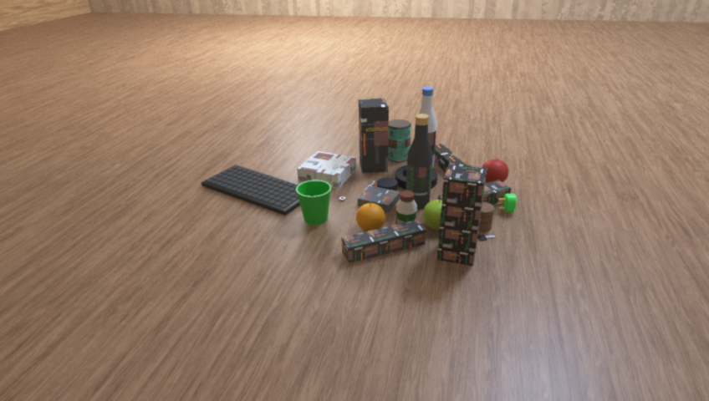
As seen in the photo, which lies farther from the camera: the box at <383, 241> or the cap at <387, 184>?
The cap
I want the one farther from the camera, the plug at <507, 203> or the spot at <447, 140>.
The spot at <447, 140>
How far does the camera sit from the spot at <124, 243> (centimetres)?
104.8 centimeters
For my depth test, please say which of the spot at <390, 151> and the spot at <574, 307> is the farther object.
The spot at <390, 151>
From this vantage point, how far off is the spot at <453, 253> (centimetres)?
94.9 centimeters
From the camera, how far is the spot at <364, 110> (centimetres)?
123.4 centimeters
